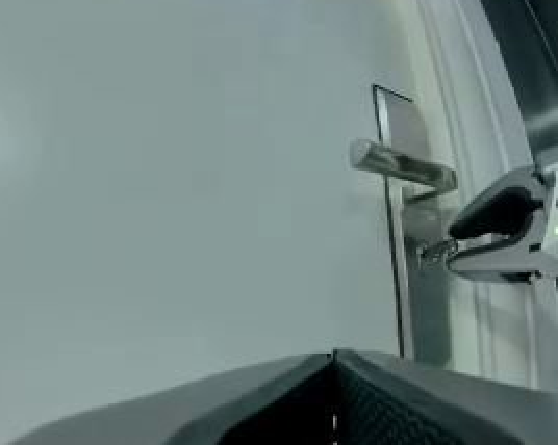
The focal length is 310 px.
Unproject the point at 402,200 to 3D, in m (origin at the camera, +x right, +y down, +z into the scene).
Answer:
(0.126, -0.022, 0.303)

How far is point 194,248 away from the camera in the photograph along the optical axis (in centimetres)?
22.1

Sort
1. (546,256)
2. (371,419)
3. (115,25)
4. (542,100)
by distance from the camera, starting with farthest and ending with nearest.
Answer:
(542,100)
(115,25)
(546,256)
(371,419)

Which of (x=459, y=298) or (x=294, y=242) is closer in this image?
(x=294, y=242)

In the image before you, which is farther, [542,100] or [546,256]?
[542,100]

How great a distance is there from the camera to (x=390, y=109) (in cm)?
33.2

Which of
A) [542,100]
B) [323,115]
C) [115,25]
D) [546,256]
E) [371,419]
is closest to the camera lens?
[371,419]

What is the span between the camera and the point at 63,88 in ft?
0.644

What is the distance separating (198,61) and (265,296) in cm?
20.0

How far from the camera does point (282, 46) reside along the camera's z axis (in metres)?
0.287

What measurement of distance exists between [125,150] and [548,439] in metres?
0.252

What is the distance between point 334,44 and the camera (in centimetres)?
31.9

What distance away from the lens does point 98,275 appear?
0.625ft

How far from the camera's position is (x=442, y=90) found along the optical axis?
35.0cm

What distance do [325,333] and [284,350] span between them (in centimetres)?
3.9

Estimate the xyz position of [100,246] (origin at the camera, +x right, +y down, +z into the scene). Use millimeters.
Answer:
(-115, 16, 194)

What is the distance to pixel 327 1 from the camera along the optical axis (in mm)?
332

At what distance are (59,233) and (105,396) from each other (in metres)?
0.104

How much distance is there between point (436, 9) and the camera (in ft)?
1.273

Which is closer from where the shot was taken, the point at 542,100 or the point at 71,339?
the point at 71,339

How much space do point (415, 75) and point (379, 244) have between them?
254 millimetres

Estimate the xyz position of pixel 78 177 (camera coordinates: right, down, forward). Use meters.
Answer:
(-0.134, -0.028, 0.194)

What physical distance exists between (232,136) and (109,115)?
9.3 cm
